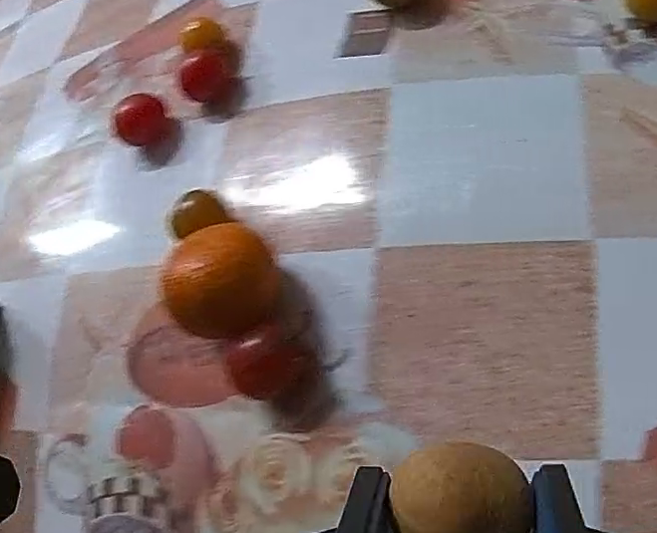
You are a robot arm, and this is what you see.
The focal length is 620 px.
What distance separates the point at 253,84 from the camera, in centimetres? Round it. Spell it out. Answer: twenty-four centimetres
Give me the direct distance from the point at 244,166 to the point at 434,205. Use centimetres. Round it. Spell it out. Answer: seven centimetres
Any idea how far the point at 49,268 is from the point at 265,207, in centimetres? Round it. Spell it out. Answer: eleven centimetres
